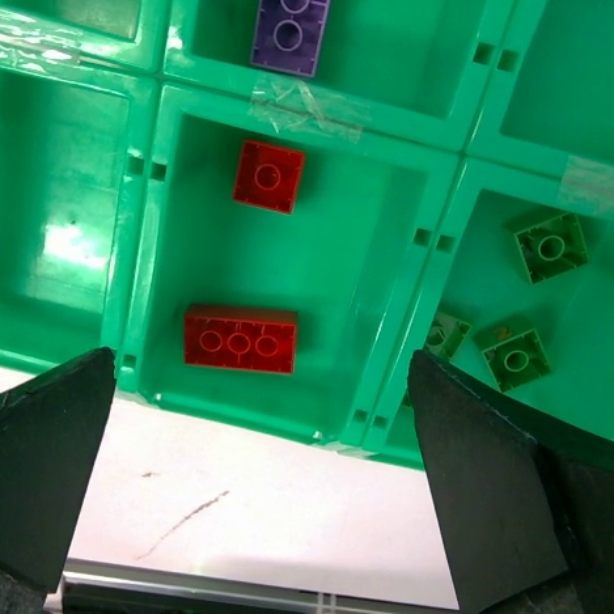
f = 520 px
is the purple brick near column 293, row 21 left of your jaws? Yes or no? -> No
If the fingertips moved straight toward the green tray near column 147, row 250 and could travel 6 cm, would they reach it? Yes or no? -> No
For the green tray near column 147, row 250 to reach the purple brick near column 293, row 21, which vertical direction in the image does it need to move? -> Up
